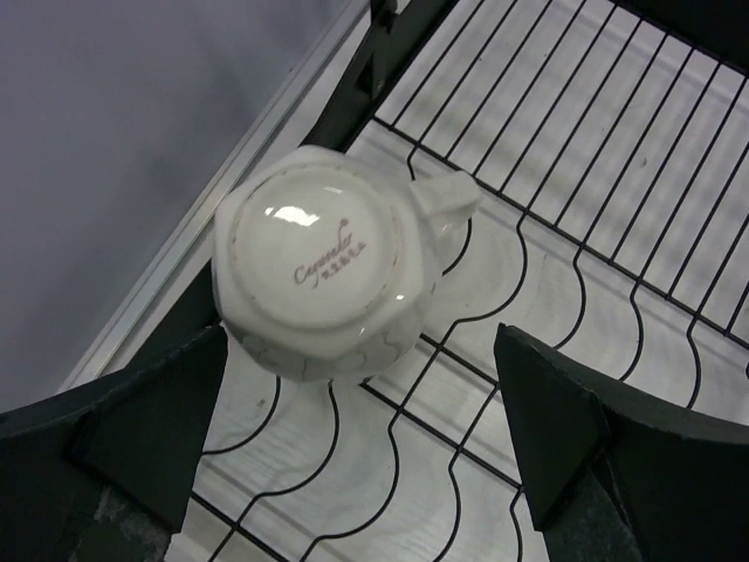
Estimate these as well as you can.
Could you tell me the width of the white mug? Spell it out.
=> six centimetres
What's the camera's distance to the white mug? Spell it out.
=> twelve centimetres
